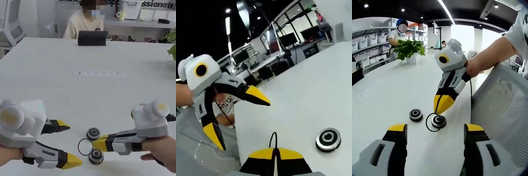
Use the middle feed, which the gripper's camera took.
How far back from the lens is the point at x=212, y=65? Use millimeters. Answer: 186 millimeters
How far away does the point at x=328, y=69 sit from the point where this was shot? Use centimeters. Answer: 37.2 centimeters
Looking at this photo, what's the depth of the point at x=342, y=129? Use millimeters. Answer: 135 millimeters
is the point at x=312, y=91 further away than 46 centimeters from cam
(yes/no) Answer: no
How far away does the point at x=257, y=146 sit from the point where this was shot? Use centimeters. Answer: 21.2 centimeters
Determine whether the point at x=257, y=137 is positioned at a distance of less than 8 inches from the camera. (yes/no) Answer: no
